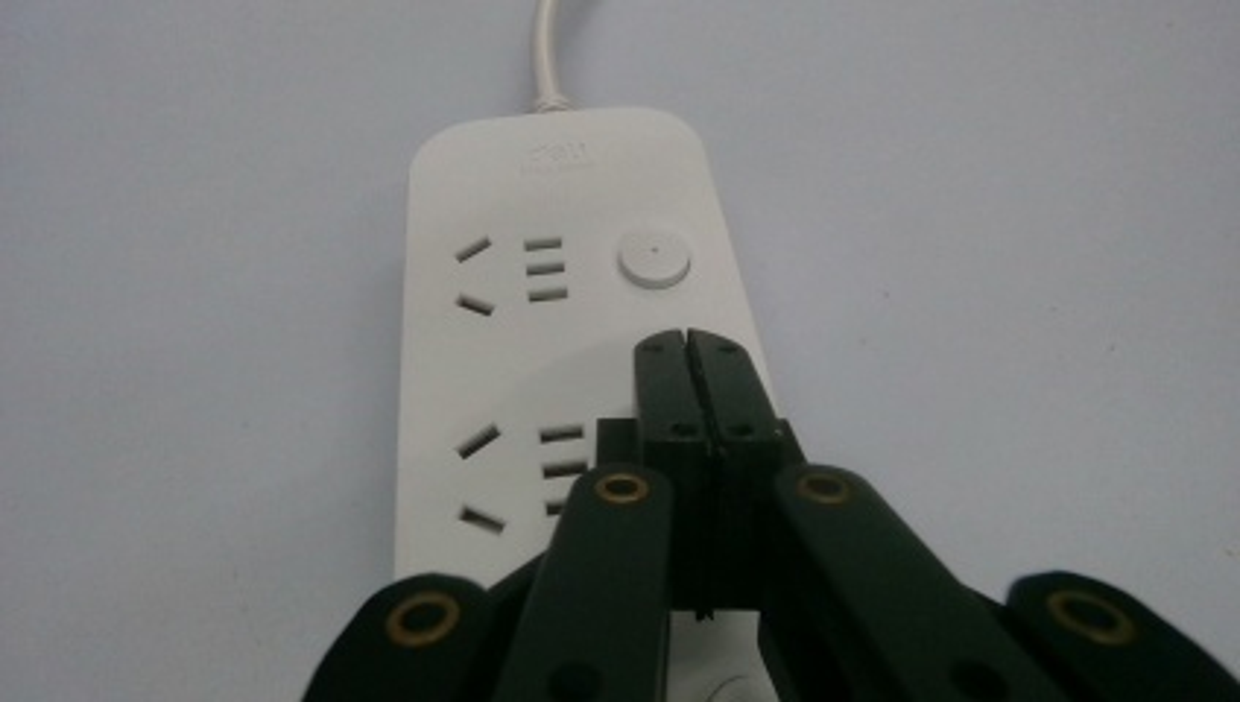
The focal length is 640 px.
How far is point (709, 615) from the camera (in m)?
0.080
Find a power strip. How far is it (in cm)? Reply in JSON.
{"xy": [565, 337], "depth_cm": 12.0}
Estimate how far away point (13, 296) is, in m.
0.161
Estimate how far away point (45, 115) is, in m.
0.193
